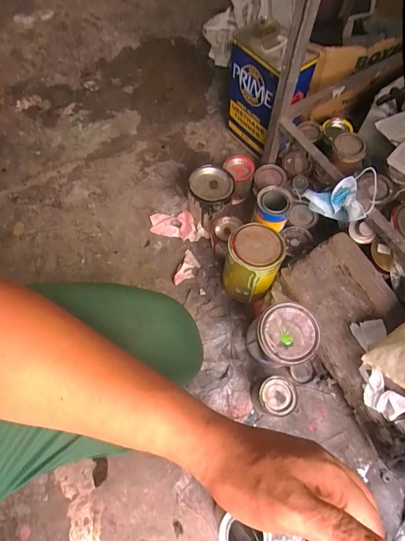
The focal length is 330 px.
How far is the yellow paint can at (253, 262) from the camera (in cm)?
64.5
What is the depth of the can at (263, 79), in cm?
74.1
